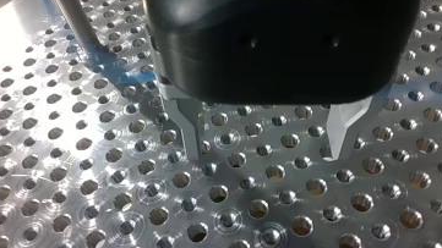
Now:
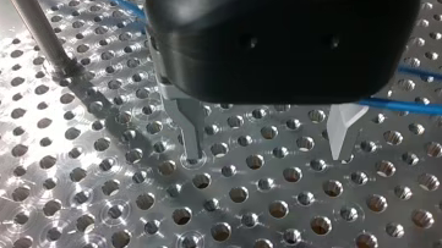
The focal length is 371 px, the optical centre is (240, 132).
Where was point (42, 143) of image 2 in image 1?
[77, 126]
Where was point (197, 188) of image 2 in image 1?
[233, 167]
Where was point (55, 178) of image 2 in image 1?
[91, 159]
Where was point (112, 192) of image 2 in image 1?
[148, 171]
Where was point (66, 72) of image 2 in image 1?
[99, 59]
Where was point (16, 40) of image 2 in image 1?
[49, 31]
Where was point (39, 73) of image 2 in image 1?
[73, 61]
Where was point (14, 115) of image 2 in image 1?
[49, 100]
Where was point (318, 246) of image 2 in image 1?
[360, 222]
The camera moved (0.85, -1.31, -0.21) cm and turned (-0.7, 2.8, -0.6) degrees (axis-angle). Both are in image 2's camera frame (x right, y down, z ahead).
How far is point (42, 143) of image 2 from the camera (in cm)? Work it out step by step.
In image 1: (77, 126)
Lens distortion: small
Corrected for the turn = (77, 126) rotated by (0.7, -2.8, 0.6) degrees = (55, 119)
Shift in y = 119 − 143 = -24 px
Pixels from centre = 119 − 132 = -13 px
Depth = (focal length × move down − pixels from centre × move ahead) / shift = (371 × (-1.31) − (-13) × (-0.21)) / (-24) = (-486.01 − 2.73) / (-24) = -488.74 / (-24) = 20.4 cm
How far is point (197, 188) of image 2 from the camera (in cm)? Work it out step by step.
In image 1: (233, 167)
Lens distortion: small
Corrected for the turn = (233, 167) rotated by (0.7, -2.8, 0.6) degrees = (215, 162)
Shift in y = 162 − 188 = -26 px
Pixels from centre = 162 − 132 = 30 px
Depth = (focal length × move down − pixels from centre × move ahead) / shift = (371 × (-1.31) − 30 × (-0.21)) / (-26) = (-486.01 − (-6.3)) / (-26) = -479.71 / (-26) = 18.5 cm
